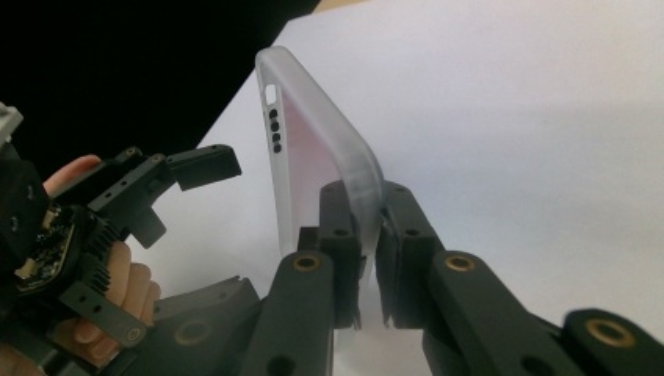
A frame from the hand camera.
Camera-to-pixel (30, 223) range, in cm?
The camera is 16.1 cm from pixel (30, 223).
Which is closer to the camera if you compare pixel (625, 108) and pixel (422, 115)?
Pixel (625, 108) is nearer.
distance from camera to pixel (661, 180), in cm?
It's 16.4 cm away.
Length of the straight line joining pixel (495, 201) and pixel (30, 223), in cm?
Approximately 24.6 cm.
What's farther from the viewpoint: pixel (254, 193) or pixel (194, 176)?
Pixel (254, 193).
